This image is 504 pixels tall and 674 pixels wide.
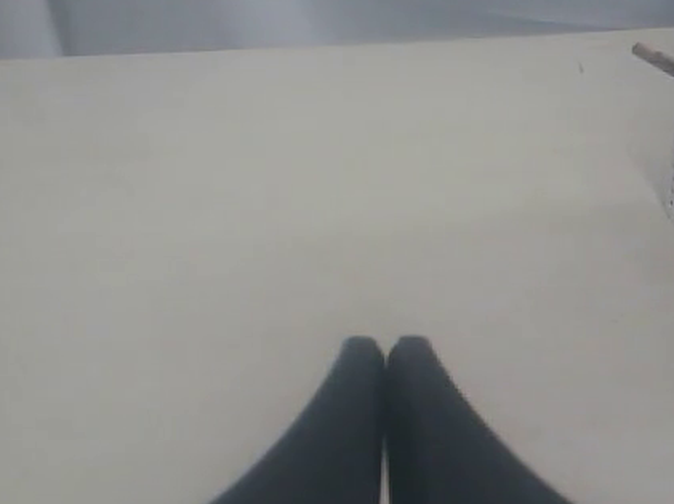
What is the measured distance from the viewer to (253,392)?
360mm

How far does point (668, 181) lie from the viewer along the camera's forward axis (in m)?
0.443

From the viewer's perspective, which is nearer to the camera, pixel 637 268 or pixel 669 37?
pixel 637 268

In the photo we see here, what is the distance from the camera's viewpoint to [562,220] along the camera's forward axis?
449mm

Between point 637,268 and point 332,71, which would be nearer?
point 637,268

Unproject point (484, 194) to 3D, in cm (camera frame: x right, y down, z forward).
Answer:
(9.0, -3.5, 47.4)

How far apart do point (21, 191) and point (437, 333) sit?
283 mm

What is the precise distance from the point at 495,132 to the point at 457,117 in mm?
33

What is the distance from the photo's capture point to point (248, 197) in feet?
1.593

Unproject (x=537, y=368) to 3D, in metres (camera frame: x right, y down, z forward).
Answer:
(0.092, 0.054, 0.361)

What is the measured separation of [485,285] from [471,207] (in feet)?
0.235

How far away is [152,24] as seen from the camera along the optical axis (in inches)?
27.17

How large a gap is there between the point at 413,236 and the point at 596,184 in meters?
0.126

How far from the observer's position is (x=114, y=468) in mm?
334

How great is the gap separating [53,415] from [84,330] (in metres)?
0.053

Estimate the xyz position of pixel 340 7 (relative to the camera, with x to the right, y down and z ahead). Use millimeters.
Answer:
(3, -216, 686)

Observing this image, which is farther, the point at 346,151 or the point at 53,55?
the point at 53,55

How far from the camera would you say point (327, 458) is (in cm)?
8.2

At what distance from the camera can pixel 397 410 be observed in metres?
0.097

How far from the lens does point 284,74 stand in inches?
24.69

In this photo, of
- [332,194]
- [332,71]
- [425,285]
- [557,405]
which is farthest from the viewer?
[332,71]

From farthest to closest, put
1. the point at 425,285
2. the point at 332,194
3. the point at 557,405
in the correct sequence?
the point at 332,194 > the point at 425,285 > the point at 557,405

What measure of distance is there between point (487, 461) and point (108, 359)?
0.326 meters
